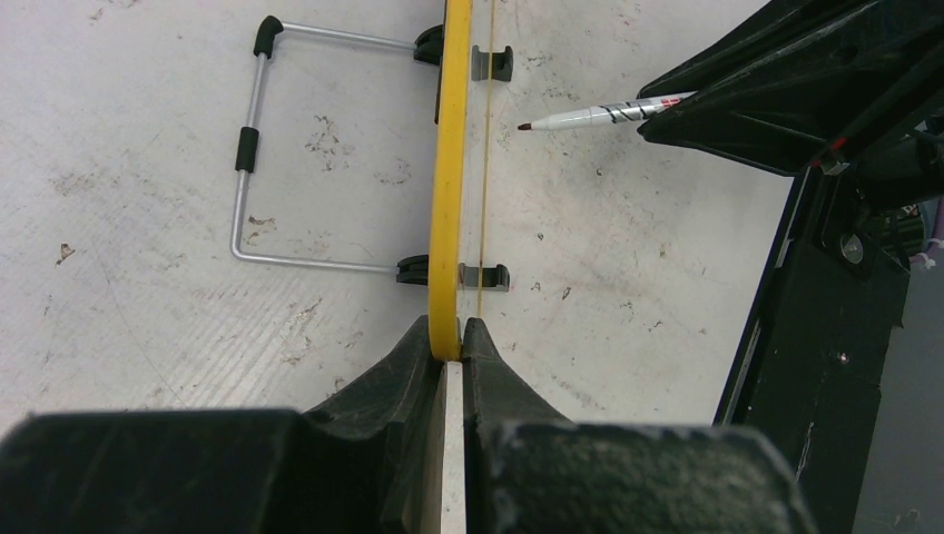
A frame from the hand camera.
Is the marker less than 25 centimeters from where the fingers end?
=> yep
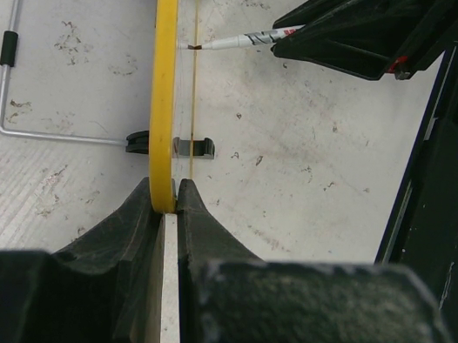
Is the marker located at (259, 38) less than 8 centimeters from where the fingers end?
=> nope
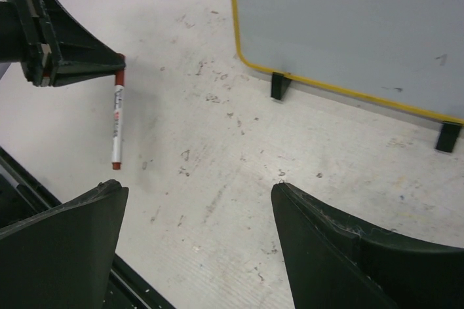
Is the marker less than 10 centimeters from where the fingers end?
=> nope
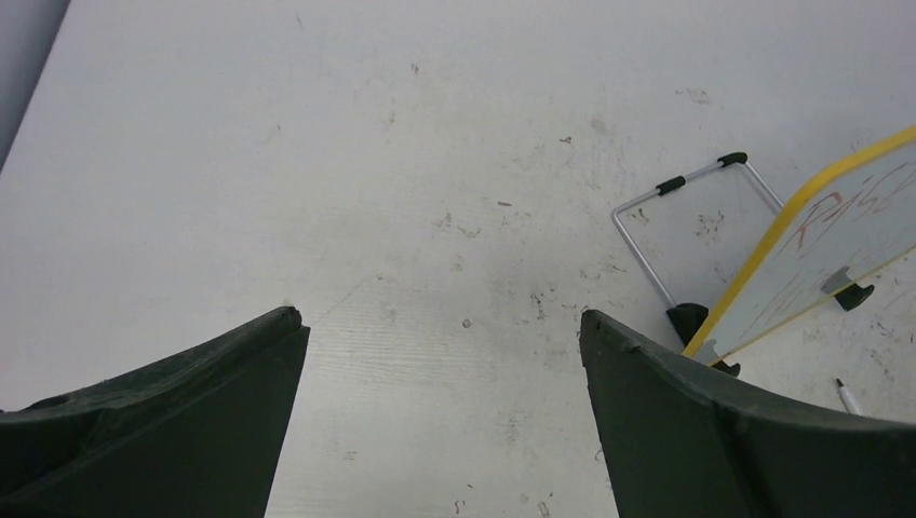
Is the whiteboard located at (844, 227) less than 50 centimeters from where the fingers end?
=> yep
